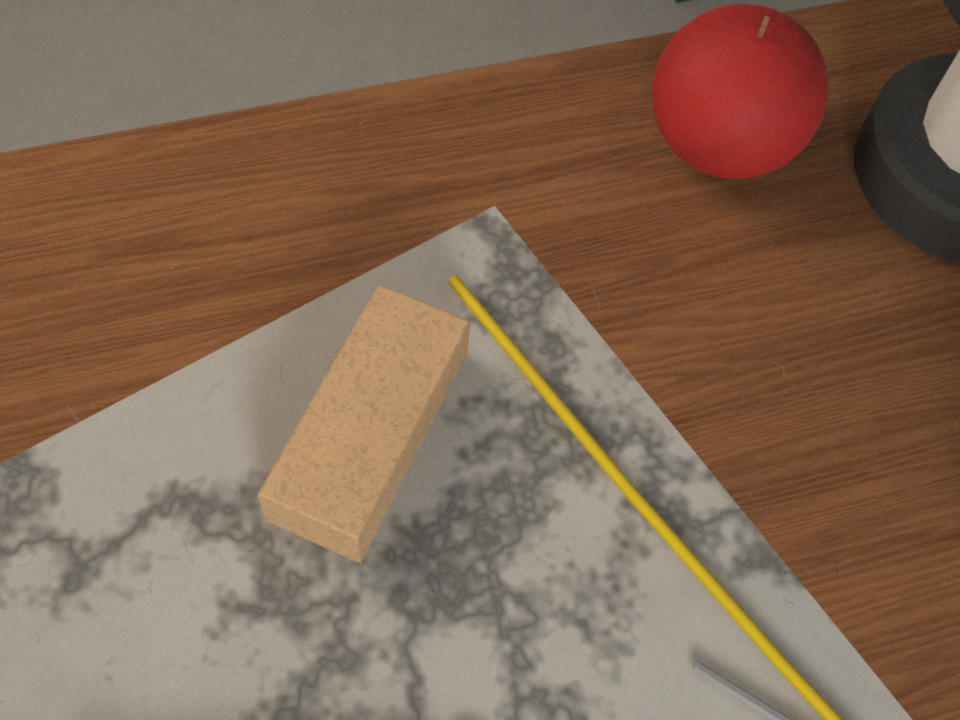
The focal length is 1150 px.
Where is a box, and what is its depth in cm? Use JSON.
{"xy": [365, 423], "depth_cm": 45.7}
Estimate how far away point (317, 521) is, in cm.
43.7
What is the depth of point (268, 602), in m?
0.45
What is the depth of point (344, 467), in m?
0.45
